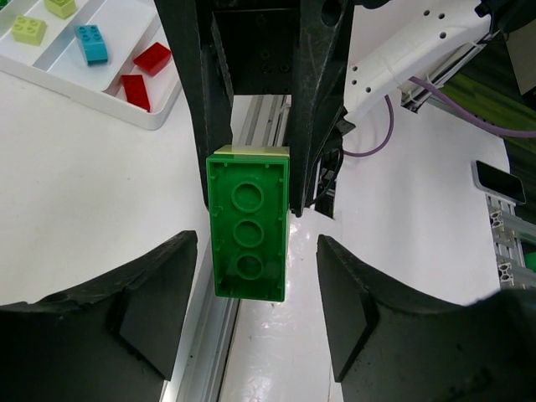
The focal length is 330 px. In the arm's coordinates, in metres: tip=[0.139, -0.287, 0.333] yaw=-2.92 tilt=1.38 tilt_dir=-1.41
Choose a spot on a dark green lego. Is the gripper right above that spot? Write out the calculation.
Dark green lego: at (249, 235)
Spot straight below the gripper: (254, 240)
Offset right in the picture ≈ -0.004 m
Offset up in the picture ≈ -0.001 m
Picture right, in the arm's axes = (cos(yaw), sin(yaw)) = (cos(-2.92), sin(-2.92)) = (-0.976, -0.220)
Picture up, in the arm's axes = (-sin(yaw), cos(yaw)) = (0.220, -0.976)
Move = offset right × picture right + offset up × picture up = -0.004 × (-0.976, -0.220) + (-0.001) × (0.220, -0.976) = (0.004, 0.002) m
Goal = tip + move = (0.139, -0.287) + (0.004, 0.002) = (0.143, -0.285) m
Length of the move = √(0.004² + 0.002²) = 0.004 m
Lined up (within 0.02 m)? 0.004 < 0.02, so yes
